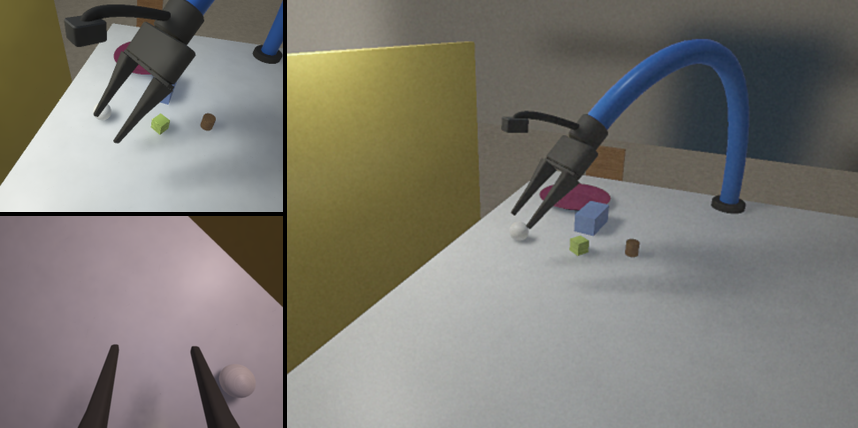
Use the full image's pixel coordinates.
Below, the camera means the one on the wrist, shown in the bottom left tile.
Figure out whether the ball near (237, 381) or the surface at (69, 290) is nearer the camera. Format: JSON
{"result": "ball near (237, 381)"}

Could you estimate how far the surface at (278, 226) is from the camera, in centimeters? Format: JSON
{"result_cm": 44.2}

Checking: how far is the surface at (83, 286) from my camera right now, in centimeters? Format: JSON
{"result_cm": 28.5}

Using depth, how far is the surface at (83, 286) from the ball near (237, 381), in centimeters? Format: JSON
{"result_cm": 25.8}

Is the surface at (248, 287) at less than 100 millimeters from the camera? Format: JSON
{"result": false}

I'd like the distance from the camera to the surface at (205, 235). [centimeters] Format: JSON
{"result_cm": 27.7}

